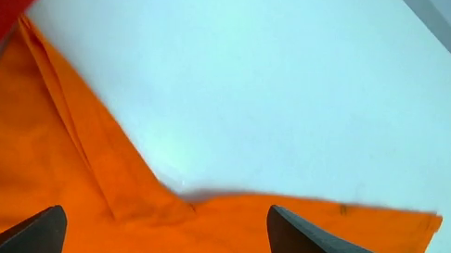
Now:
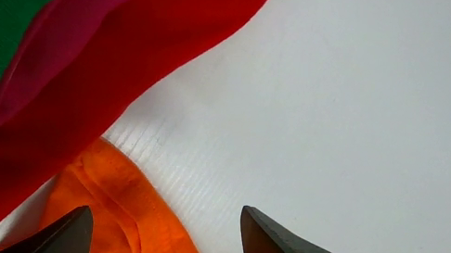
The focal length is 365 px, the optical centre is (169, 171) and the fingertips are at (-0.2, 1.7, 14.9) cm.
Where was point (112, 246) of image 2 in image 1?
[46, 119]
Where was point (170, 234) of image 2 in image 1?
[100, 121]
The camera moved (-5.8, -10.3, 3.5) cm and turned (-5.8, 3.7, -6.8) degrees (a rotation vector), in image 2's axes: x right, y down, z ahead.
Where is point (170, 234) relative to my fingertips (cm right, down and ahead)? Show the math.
Same point in image 1: (100, 121)
Lens distortion: small
Corrected for the turn = (100, 121) rotated by (5.8, -3.7, 6.8) degrees = (83, 72)
Disparity in y = 72 - 234 = -162 px
Pixels from centre = 72 - 171 = -99 px
Depth = (focal length × move down - pixels from centre × move ahead) / disparity = (365 × (-10.3) - (-99) × 3.5) / (-162) = (-3759.5 - (-346.5)) / (-162) = -3413 / (-162) = 21.1 cm
Right of the camera = (x - centre x) × depth / focal length = (170 - 169) × 21.1 / 365 = 0.1 cm
Down from the camera = (y - centre y) × depth / focal length = (234 - 171) × 21.1 / 365 = 3.6 cm
From the fingertips = (right, down, depth) - fingertips = (0.1, 3.6, 21.1) - (-0.2, 1.7, 14.9) = (0.3, 1.9, 6.2) cm
Between the fingers? no
